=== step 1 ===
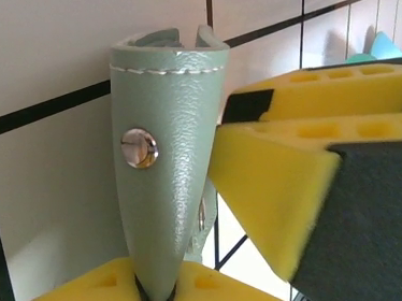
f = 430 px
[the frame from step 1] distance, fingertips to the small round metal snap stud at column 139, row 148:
0.041 m
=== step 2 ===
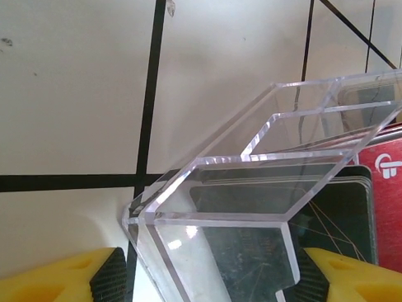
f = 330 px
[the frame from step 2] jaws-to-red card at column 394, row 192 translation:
0.065 m to the right, 0.007 m up and 0.025 m forward
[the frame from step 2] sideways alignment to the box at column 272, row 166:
0.019 m to the right
